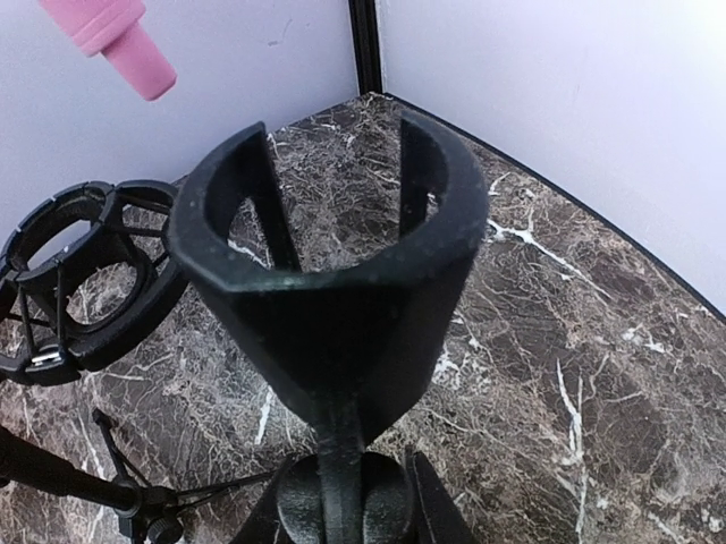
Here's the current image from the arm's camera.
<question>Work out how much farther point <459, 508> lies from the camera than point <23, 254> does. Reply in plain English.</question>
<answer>9.9 centimetres farther.</answer>
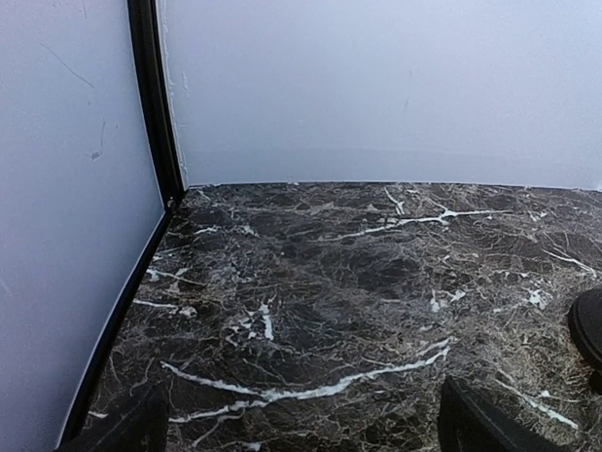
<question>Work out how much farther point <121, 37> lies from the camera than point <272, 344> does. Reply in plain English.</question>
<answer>8.0 centimetres farther.</answer>
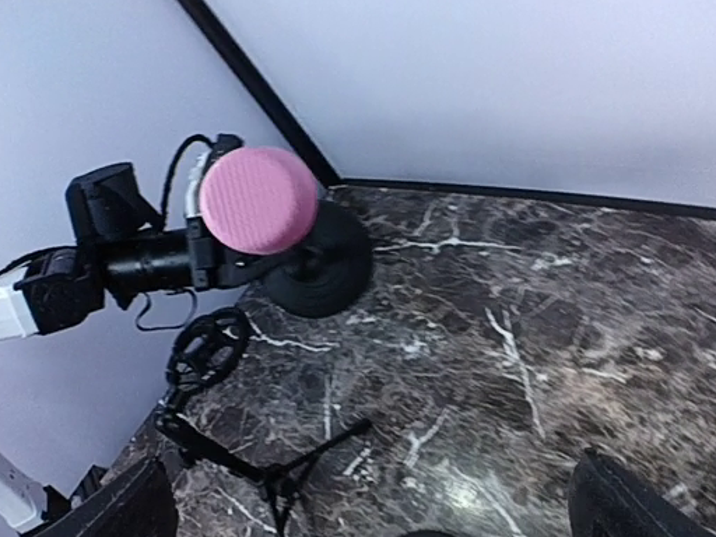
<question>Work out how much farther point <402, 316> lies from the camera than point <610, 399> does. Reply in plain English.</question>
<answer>21.4 centimetres farther.</answer>
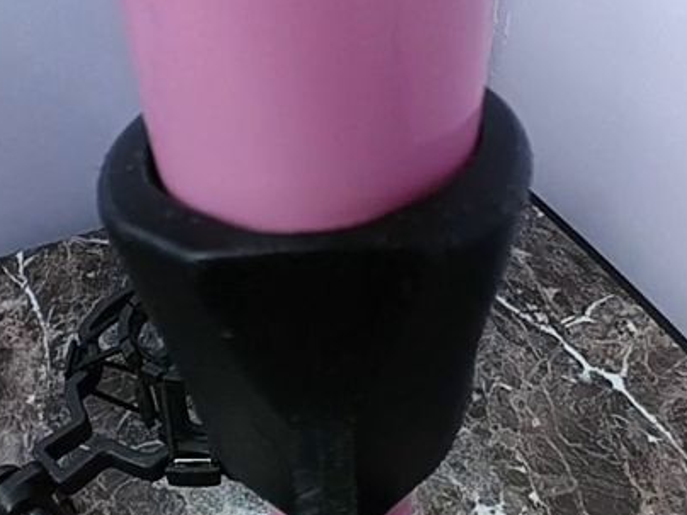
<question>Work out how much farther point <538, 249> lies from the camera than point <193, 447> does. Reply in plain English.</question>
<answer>36.9 centimetres farther.</answer>
